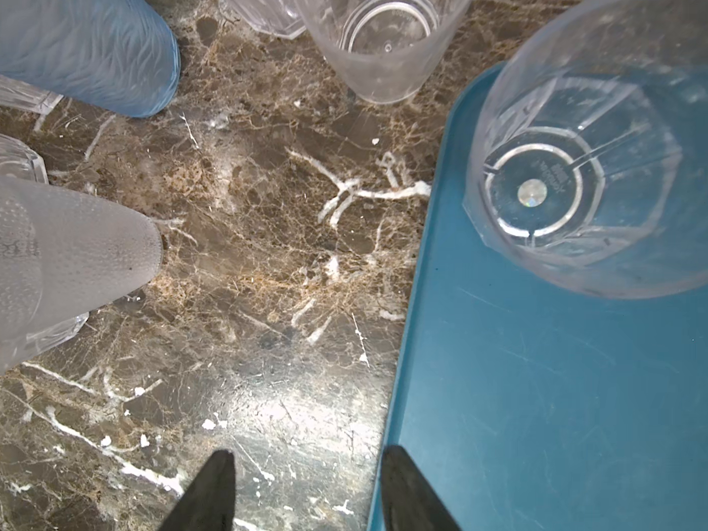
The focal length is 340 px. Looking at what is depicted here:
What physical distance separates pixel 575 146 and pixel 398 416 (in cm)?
16.9

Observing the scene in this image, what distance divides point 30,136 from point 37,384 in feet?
0.65

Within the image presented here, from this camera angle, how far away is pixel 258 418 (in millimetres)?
237

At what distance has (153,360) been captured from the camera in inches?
9.61

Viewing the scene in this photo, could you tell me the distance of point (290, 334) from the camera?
9.02 inches

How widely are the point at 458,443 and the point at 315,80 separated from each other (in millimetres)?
226

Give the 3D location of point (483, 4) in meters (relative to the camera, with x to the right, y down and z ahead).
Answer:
(0.068, -0.132, 0.200)

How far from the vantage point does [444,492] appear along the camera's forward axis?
220mm

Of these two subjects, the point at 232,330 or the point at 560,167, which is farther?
the point at 232,330

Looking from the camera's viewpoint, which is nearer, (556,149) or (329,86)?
(556,149)

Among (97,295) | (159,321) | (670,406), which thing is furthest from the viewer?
(159,321)

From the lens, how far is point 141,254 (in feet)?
0.68

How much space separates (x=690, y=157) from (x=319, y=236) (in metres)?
0.17

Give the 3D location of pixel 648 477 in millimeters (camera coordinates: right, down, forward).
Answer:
(156, 107, 205)

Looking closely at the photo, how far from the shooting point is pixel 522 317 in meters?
0.21

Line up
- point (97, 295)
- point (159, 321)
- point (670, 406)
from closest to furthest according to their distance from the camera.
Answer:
point (97, 295)
point (670, 406)
point (159, 321)

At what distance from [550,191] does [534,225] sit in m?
0.02

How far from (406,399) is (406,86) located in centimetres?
16.8

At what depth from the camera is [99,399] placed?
0.832 feet

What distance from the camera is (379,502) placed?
225 mm

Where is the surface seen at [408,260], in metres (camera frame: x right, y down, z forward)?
(0.032, -0.002, 0.216)

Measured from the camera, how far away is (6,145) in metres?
0.22

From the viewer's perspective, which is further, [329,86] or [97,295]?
[329,86]
